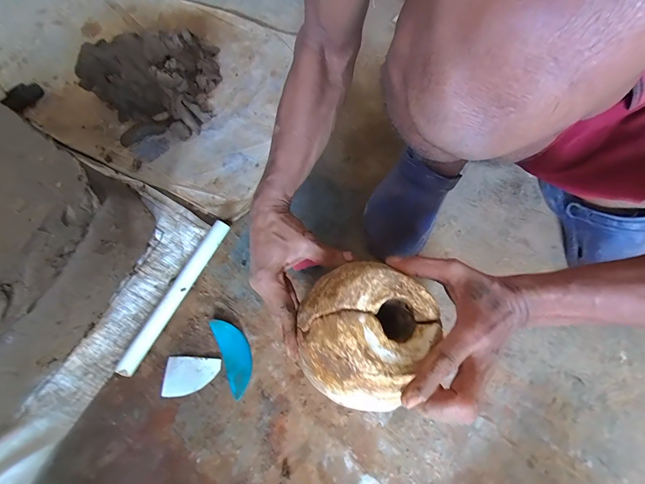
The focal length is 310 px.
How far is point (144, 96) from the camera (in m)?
0.560
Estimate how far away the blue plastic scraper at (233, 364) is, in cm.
46.7
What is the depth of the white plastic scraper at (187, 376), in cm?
46.3
